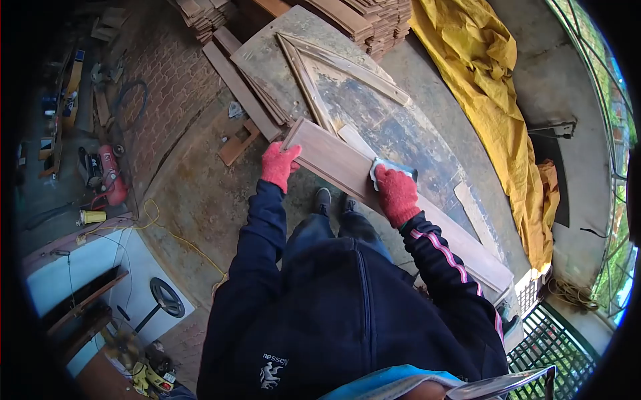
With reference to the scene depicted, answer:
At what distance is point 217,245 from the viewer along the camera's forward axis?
4.254 ft

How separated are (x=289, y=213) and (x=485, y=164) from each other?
148.1cm

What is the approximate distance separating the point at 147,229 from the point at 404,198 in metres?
1.918

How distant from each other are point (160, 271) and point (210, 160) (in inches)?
43.34

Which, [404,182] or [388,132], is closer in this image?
[404,182]

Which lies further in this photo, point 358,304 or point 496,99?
point 496,99

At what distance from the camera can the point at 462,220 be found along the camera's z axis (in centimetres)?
54.0

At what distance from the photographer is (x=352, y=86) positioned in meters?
0.470

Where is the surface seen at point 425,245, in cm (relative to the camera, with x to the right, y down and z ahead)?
(19.6, 10.3, 38.5)

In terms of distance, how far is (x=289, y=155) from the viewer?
1.430 ft

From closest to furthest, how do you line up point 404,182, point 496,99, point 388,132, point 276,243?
point 276,243, point 404,182, point 388,132, point 496,99

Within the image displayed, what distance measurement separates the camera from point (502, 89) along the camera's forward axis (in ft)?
3.138

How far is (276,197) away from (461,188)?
50.9cm

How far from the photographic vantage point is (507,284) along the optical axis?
2.002ft

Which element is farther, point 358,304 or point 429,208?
point 429,208

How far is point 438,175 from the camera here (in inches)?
20.24

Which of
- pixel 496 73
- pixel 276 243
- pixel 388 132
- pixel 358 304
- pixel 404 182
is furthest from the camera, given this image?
pixel 496 73

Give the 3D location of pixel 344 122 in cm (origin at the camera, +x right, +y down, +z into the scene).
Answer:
(3.3, -17.9, 48.4)

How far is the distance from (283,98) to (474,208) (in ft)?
2.101

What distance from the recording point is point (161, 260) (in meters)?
1.235

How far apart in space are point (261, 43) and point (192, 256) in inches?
61.17

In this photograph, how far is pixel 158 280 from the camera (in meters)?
1.215

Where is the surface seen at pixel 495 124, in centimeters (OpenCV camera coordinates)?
(123.3, -53.5, 110.4)
